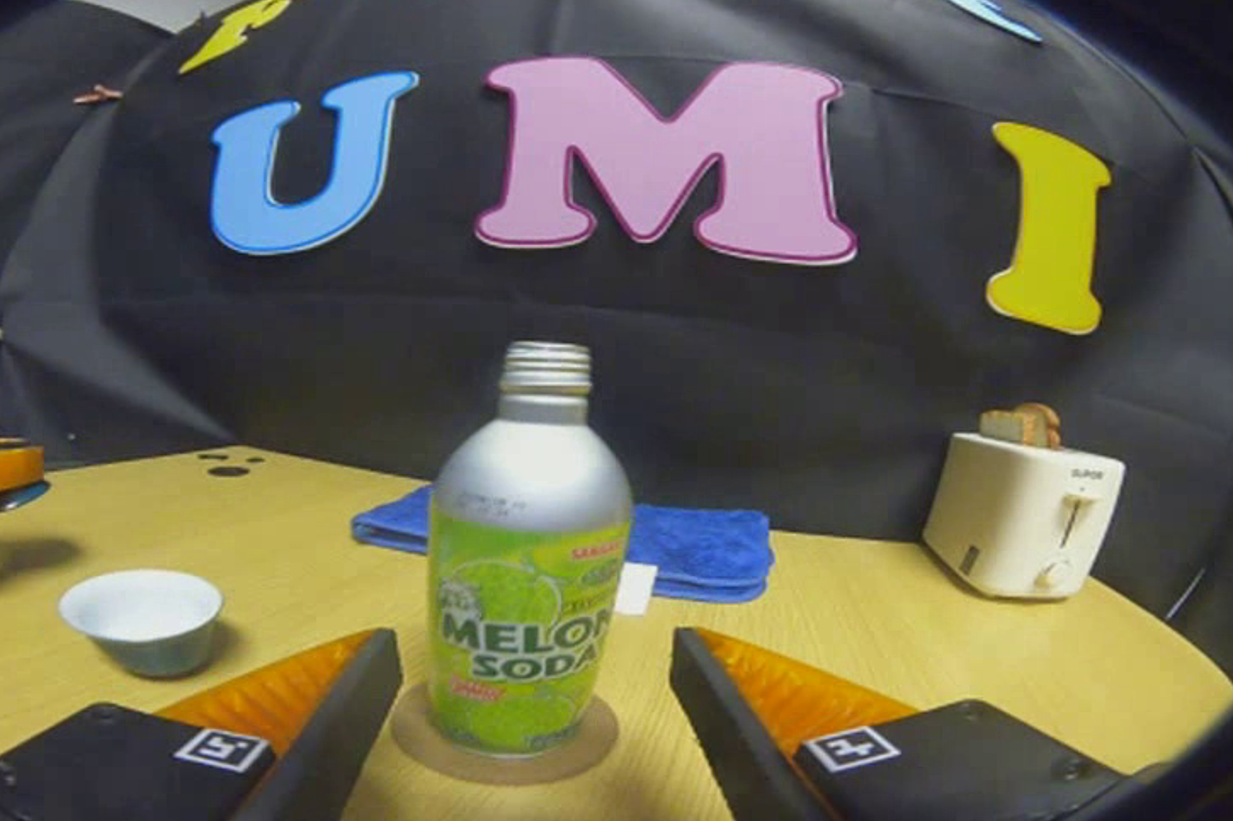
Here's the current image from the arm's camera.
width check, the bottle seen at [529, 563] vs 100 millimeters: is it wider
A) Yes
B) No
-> B
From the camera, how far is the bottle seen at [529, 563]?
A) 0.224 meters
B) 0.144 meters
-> B
